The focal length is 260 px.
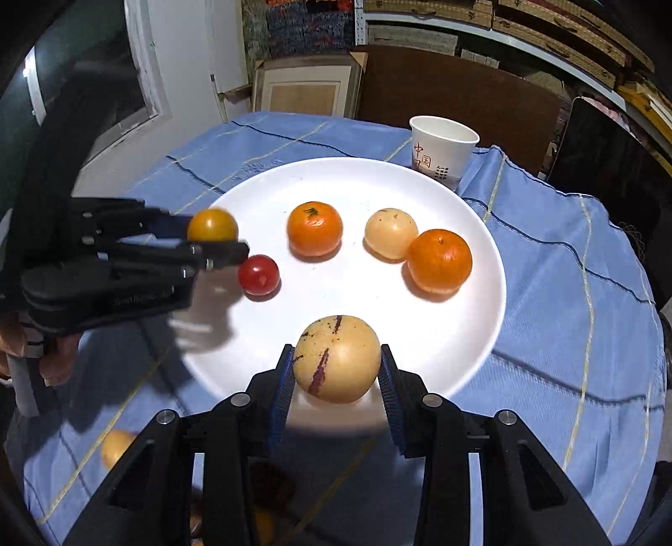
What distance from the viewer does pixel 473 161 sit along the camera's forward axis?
309 millimetres

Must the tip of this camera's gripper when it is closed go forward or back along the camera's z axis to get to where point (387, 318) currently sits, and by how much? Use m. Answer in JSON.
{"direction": "forward", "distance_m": 0.050}

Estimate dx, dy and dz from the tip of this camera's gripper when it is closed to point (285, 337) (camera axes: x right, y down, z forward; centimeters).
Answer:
(-3.7, -0.2, 4.3)

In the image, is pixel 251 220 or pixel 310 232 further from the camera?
pixel 251 220

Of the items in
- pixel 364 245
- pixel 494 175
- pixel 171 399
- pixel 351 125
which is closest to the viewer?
pixel 171 399

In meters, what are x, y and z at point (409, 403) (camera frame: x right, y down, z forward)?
(0.023, 0.038, 0.075)

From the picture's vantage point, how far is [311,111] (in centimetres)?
104.1

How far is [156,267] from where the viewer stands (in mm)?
90

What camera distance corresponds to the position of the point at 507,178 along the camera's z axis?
288mm

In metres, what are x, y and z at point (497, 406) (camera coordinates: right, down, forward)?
(0.110, 0.083, 0.140)

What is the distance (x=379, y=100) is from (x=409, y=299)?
111.1cm

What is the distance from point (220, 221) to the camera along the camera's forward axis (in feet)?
0.512

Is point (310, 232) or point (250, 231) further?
point (250, 231)

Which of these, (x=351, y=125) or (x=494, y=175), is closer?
(x=494, y=175)

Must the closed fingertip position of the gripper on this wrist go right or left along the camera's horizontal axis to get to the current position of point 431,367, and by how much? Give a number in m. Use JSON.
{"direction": "right", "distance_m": 0.056}

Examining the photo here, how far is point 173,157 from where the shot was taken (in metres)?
0.365

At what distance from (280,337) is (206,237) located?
8.4 centimetres

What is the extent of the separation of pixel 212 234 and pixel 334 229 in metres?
0.088

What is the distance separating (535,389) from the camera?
142 mm

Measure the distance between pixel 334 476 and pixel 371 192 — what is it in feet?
0.817

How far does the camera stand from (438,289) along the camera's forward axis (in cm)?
16.9

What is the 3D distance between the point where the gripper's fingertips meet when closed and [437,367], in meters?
0.062

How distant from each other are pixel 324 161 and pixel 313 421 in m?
0.245

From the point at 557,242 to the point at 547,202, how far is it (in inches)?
3.92

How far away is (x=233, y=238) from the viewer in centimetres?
16.6

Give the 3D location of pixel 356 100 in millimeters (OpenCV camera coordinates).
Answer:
(81, -822, 926)

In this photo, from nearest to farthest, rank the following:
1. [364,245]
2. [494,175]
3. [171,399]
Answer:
[171,399] < [364,245] < [494,175]
